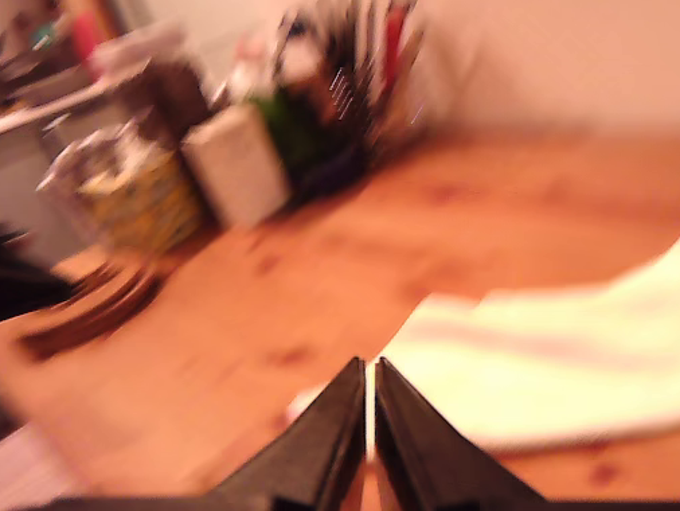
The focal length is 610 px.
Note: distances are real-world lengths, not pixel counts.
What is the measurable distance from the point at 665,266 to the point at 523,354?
6.01 inches

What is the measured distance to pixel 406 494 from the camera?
0.089 m

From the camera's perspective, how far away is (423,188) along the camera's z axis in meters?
0.855

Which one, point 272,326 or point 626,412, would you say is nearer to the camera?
point 626,412

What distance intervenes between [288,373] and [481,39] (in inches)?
23.68

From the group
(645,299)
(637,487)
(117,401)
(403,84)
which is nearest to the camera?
(637,487)

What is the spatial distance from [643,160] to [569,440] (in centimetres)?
45.1

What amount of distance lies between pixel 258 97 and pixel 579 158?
0.473 meters

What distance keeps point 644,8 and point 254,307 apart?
580mm

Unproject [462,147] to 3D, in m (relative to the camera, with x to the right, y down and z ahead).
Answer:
(0.193, -0.170, 0.950)

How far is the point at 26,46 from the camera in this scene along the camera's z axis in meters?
2.306

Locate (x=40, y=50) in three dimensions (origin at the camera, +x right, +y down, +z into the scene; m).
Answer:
(-1.118, -0.770, 2.326)

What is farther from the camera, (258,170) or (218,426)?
(258,170)

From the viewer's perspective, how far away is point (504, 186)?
77.8 cm

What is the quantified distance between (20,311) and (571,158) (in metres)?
0.654

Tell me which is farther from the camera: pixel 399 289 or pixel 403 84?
pixel 403 84

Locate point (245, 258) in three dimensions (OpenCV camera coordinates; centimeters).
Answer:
(-12.8, 0.4, 82.9)

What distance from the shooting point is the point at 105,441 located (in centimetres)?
56.9

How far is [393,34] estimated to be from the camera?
3.048 ft

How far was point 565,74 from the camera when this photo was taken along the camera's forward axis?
2.736ft

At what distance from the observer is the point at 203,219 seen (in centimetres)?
99.1

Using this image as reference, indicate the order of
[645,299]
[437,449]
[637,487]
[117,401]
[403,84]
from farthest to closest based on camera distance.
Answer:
[403,84], [117,401], [645,299], [637,487], [437,449]

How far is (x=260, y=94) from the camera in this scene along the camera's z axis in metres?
0.936
